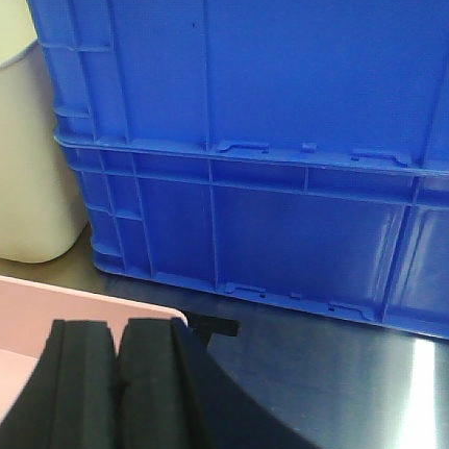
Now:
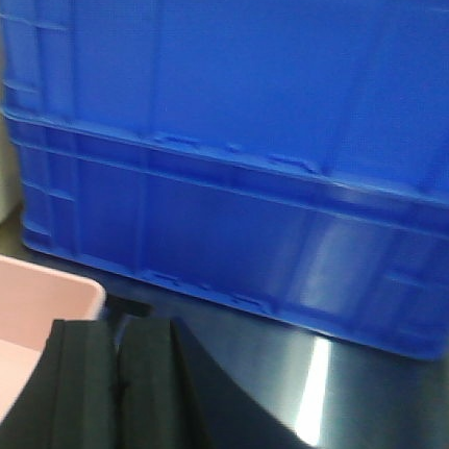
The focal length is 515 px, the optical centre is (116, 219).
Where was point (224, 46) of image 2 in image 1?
[284, 41]
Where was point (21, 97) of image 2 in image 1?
[73, 123]
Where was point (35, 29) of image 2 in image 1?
[79, 54]
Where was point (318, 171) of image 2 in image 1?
[411, 163]
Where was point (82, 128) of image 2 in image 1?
[140, 147]
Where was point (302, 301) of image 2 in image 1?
[409, 304]
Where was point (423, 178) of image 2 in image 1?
out of view
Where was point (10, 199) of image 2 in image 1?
[78, 223]
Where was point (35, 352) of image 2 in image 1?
hidden
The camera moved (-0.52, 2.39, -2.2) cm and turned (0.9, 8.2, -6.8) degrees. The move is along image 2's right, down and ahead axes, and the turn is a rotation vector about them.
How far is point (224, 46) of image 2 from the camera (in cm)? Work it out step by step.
Match in image 1: (284, 41)
Lens distortion: small
Corrected for the turn = (284, 41) rotated by (-0.9, -8.2, 6.8) degrees = (223, 72)
Shift in y = 72 − 46 = 26 px
Pixels from centre = 72 − 219 = -147 px
Depth = (focal length × move down − pixels from centre × move ahead) / shift = (515 × 2.39 − (-147) × (-2.2)) / 26 = (1230.85 − 323.4) / 26 = 907.45 / 26 = 34.9 cm
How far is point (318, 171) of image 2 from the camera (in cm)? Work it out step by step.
Match in image 1: (411, 163)
Lens distortion: small
Corrected for the turn = (411, 163) rotated by (-0.9, -8.2, 6.8) degrees = (324, 203)
Shift in y = 203 − 171 = 32 px
Pixels from centre = 203 − 219 = -16 px
Depth = (focal length × move down − pixels from centre × move ahead) / shift = (515 × 2.39 − (-16) × (-2.2)) / 32 = (1230.85 − 35.2) / 32 = 1195.65 / 32 = 37.4 cm
